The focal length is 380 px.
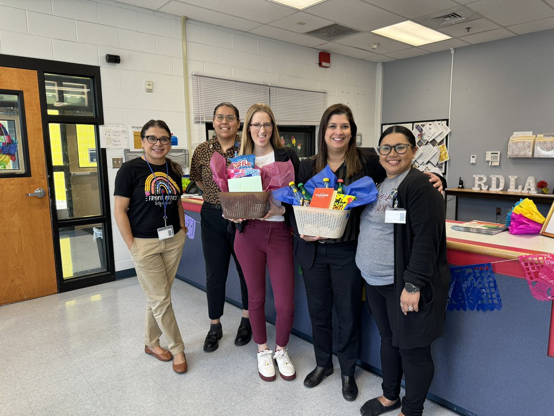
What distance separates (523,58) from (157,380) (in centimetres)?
551

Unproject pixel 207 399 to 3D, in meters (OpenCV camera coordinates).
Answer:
(-0.37, 1.01, 2.00)

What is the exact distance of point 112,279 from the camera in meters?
3.96

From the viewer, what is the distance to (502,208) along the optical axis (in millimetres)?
5168

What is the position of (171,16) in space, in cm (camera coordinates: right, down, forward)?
(-115, -208, 411)

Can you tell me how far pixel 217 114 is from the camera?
2266mm

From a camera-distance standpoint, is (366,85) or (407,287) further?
(366,85)

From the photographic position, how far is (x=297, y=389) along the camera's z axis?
6.75 ft

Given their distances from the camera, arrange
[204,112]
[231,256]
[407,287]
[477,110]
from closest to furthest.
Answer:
1. [407,287]
2. [231,256]
3. [204,112]
4. [477,110]

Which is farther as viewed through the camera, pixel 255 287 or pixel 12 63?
pixel 12 63

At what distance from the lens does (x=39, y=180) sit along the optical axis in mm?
3443

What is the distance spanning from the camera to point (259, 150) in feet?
6.86

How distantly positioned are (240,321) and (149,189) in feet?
4.43

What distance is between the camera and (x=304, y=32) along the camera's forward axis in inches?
188

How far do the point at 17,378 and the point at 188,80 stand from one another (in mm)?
3281

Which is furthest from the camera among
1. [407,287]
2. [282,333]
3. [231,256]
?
[231,256]

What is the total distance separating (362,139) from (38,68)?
15.2 feet

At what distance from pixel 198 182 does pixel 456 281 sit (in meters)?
1.66

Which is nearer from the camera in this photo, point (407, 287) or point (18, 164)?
point (407, 287)

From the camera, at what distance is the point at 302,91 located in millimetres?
5484

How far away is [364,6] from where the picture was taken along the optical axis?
3926 mm

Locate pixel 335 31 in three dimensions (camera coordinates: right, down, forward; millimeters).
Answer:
(739, -2217, 4730)

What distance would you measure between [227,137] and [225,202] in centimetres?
59
